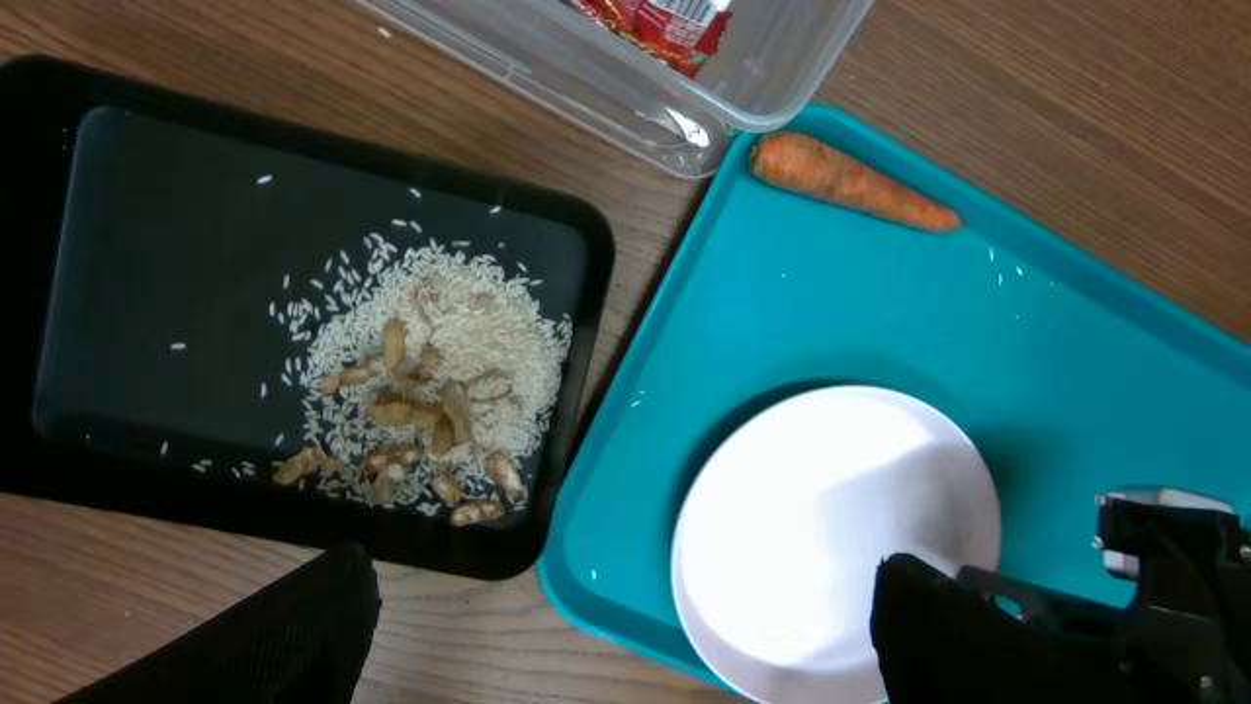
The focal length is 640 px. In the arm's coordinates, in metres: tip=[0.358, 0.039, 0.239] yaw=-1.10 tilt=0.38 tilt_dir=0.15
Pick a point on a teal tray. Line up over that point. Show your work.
Teal tray: at (980, 319)
Where the gripper would land: (567, 375)
Offset right in the picture ~ 0.231 m
Offset up in the picture ~ 0.031 m
Picture right, in the arm's axes = (cos(yaw), sin(yaw)) = (cos(-1.10), sin(-1.10)) = (0.454, -0.891)
Picture up, in the arm's axes = (-sin(yaw), cos(yaw)) = (0.891, 0.454)
Move = offset right * picture right + offset up * picture up = 0.231 * (0.454, -0.891) + 0.031 * (0.891, 0.454) = (0.132, -0.192) m
Target = tip + move = (0.358, 0.039) + (0.132, -0.192) = (0.490, -0.153) m
Distance to move = sqrt(0.132**2 + (-0.192)**2) = 0.233 m
Lined up before moving (within 0.02 m)? 0.233 >= 0.02, so no
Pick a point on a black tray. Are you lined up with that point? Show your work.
Black tray: at (163, 155)
Where the gripper would land: (567, 375)
Offset right in the picture ~ -0.192 m
Offset up in the picture ~ 0.105 m
Picture right, in the arm's axes = (cos(yaw), sin(yaw)) = (cos(-1.10), sin(-1.10)) = (0.454, -0.891)
Picture up, in the arm's axes = (-sin(yaw), cos(yaw)) = (0.891, 0.454)
Move = offset right * picture right + offset up * picture up = -0.192 * (0.454, -0.891) + 0.105 * (0.891, 0.454) = (0.006, 0.219) m
Target = tip + move = (0.358, 0.039) + (0.006, 0.219) = (0.364, 0.258) m
Distance to move = sqrt(0.006**2 + 0.219**2) = 0.219 m
Lined up (within 0.02 m)? 0.219 >= 0.02, so no
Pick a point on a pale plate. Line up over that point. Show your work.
Pale plate: at (845, 482)
Where the gripper would land: (567, 375)
Offset right in the picture ~ 0.149 m
Offset up in the picture ~ -0.057 m
Picture right, in the arm's axes = (cos(yaw), sin(yaw)) = (cos(-1.10), sin(-1.10)) = (0.454, -0.891)
Picture up, in the arm's axes = (-sin(yaw), cos(yaw)) = (0.891, 0.454)
Move = offset right * picture right + offset up * picture up = 0.149 * (0.454, -0.891) + (-0.057) * (0.891, 0.454) = (0.017, -0.159) m
Target = tip + move = (0.358, 0.039) + (0.017, -0.159) = (0.375, -0.120) m
Distance to move = sqrt(0.017**2 + (-0.159)**2) = 0.160 m
Lined up before moving (within 0.02 m)? 0.160 >= 0.02, so no
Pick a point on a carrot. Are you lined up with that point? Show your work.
Carrot: at (802, 165)
Where the gripper would land: (567, 375)
Offset right in the picture ~ 0.112 m
Offset up in the picture ~ 0.106 m
Picture right, in the arm's axes = (cos(yaw), sin(yaw)) = (cos(-1.10), sin(-1.10)) = (0.454, -0.891)
Picture up, in the arm's axes = (-sin(yaw), cos(yaw)) = (0.891, 0.454)
Move = offset right * picture right + offset up * picture up = 0.112 * (0.454, -0.891) + 0.106 * (0.891, 0.454) = (0.145, -0.052) m
Target = tip + move = (0.358, 0.039) + (0.145, -0.052) = (0.503, -0.013) m
Distance to move = sqrt(0.145**2 + (-0.052)**2) = 0.154 m
Lined up (within 0.02 m)? 0.154 >= 0.02, so no
